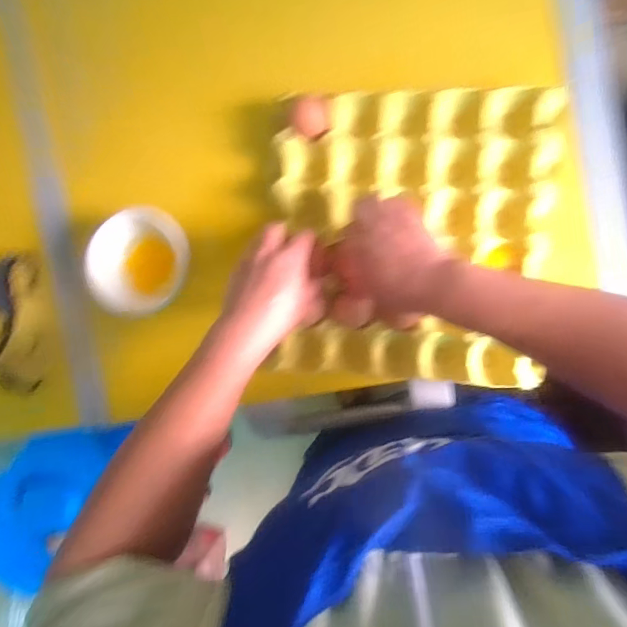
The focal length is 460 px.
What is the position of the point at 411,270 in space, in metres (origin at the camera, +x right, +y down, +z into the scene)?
(0.081, -0.035, 0.375)

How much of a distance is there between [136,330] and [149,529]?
13.85 inches

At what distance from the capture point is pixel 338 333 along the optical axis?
19.45 inches

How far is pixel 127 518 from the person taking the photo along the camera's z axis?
314mm

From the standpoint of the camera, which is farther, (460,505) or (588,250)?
(588,250)

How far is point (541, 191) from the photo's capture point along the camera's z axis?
1.494 ft

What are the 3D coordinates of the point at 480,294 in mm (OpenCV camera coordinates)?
(132, -14, 360)

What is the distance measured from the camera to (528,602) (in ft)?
0.658

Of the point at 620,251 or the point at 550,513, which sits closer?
the point at 550,513

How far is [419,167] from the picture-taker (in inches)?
18.62

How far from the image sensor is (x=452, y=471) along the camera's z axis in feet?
0.826

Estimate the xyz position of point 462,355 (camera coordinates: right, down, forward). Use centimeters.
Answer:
(15.8, 4.5, 48.0)

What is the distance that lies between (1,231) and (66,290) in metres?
0.352

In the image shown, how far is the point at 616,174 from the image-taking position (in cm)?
47.0

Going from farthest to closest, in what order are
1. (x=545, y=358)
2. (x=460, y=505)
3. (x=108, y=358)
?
(x=108, y=358) → (x=545, y=358) → (x=460, y=505)

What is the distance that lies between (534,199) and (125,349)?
0.519 m

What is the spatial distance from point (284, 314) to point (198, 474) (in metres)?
0.150

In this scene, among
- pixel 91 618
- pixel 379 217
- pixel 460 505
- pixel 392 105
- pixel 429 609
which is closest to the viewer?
pixel 429 609

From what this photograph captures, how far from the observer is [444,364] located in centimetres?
48.7

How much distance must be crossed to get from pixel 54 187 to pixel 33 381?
0.249 metres

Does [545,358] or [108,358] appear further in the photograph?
[108,358]

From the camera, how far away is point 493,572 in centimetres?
21.3

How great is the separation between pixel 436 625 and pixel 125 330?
52.4 centimetres
